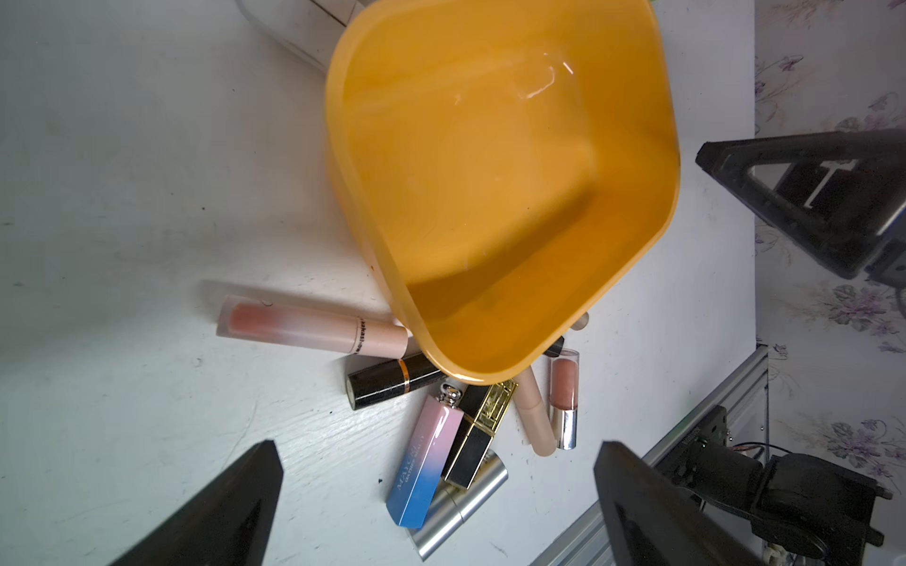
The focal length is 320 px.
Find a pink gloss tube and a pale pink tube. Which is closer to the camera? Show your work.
Pink gloss tube: at (259, 321), depth ≈ 14.7 cm
Pale pink tube: at (526, 397), depth ≈ 24.0 cm
Depths: 14.7 < 24.0
Closer: pink gloss tube
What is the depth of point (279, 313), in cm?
15.2
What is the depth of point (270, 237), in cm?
15.9
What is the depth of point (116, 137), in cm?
12.9
